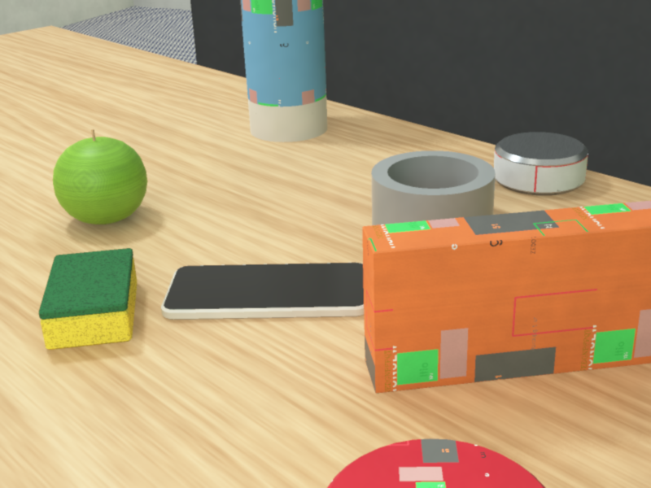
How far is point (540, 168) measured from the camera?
2.586 feet

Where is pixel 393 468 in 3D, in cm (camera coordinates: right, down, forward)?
(2.2, 7.4, 29.1)

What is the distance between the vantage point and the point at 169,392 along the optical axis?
0.545 meters

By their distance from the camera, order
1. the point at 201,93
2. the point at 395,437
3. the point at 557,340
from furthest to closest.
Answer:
the point at 201,93 > the point at 557,340 > the point at 395,437

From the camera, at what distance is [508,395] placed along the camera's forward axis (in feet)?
1.736

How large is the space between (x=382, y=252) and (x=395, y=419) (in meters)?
0.099

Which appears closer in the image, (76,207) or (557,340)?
(557,340)

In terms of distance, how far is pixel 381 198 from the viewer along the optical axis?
719 millimetres

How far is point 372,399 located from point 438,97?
92.6 centimetres

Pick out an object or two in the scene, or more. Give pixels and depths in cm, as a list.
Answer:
- sponge [89,299]: 59.3 cm
- can [540,163]: 78.7 cm
- phone [265,291]: 64.1 cm

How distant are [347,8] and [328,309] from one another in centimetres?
95.9

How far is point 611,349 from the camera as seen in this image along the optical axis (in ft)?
1.787

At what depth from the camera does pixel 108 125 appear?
104.1 cm

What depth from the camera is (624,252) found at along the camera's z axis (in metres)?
0.516

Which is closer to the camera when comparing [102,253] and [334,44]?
[102,253]

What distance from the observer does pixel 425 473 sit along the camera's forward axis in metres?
0.288

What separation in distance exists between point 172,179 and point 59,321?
0.313 m

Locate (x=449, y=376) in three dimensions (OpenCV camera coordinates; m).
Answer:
(0.076, 0.081, 0.537)
